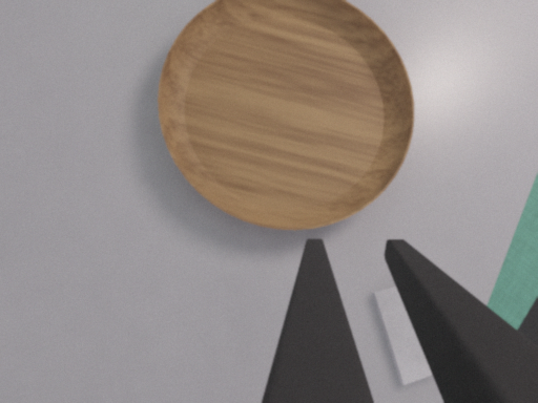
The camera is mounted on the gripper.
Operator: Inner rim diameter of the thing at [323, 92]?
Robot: About 17.5 cm.
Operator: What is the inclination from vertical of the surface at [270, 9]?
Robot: About 55 degrees.
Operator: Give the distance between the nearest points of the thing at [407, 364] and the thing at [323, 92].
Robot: About 5.7 cm.
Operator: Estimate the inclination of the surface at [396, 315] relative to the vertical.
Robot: About 90 degrees.
